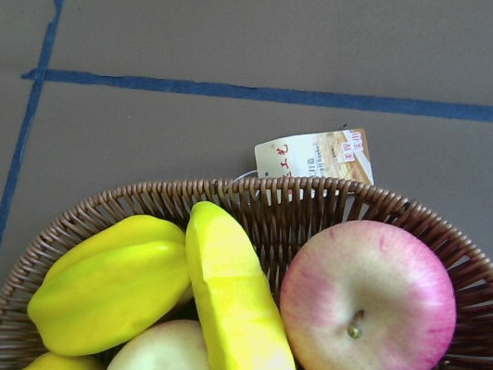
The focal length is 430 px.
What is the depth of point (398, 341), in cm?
18.0
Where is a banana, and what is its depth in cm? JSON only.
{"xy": [246, 340], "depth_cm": 18.6}
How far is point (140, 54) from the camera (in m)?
0.32
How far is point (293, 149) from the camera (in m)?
0.27
